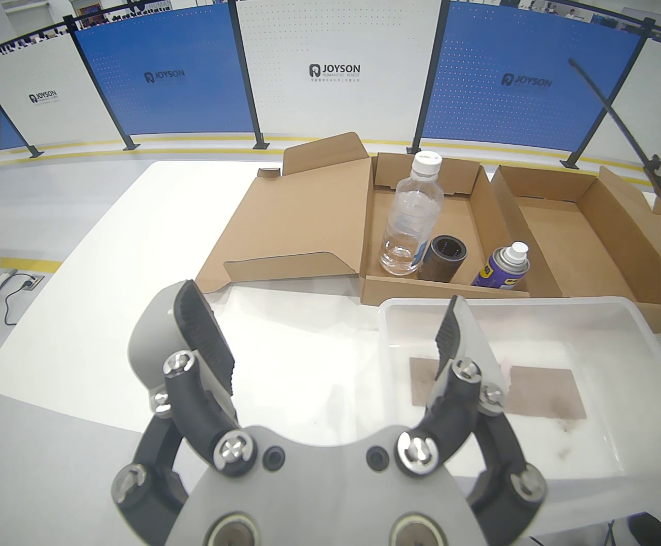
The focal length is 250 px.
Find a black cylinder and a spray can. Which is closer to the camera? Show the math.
Black cylinder: pixel (445, 256), depth: about 33.1 cm
Spray can: pixel (503, 269), depth: about 28.8 cm
Compare the depths: 28.8 < 33.1
Closer to the camera: spray can
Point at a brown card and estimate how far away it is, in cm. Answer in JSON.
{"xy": [542, 393], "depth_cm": 29.0}
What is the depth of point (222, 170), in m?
0.612
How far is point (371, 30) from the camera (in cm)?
166.8
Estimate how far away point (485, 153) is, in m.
2.146
